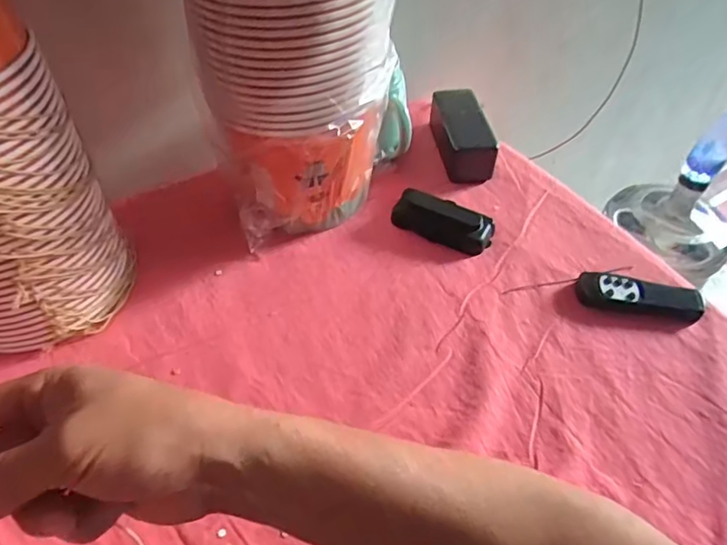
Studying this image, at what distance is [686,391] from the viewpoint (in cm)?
47.2

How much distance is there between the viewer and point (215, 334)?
0.495m

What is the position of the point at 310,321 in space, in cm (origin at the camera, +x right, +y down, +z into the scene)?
(-5.0, 4.5, 50.8)

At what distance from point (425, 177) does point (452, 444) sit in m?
0.328

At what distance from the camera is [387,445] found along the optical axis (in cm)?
29.8

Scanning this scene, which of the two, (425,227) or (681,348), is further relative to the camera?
(425,227)

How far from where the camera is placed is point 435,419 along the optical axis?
445 mm

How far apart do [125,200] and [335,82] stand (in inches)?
11.77

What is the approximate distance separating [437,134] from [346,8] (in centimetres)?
31.0

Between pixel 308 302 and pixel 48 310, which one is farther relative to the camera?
pixel 308 302

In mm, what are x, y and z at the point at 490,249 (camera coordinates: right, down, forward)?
(135, -25, 576)

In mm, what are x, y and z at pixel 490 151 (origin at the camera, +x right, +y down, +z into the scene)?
(148, -140, 632)

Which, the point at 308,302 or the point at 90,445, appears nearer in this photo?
the point at 90,445

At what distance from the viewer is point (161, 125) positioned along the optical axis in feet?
1.897

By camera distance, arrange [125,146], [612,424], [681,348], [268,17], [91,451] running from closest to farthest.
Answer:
[91,451]
[268,17]
[612,424]
[681,348]
[125,146]

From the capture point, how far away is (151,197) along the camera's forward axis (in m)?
0.611

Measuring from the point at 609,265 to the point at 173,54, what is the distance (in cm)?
49.3

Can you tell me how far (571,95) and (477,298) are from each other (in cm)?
65.0

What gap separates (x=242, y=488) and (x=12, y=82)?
30.9cm

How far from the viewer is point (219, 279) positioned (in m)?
0.538

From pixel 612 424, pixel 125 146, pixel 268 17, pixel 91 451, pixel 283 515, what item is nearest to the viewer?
pixel 91 451

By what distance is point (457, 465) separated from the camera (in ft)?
1.014

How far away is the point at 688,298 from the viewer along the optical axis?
20.88 inches
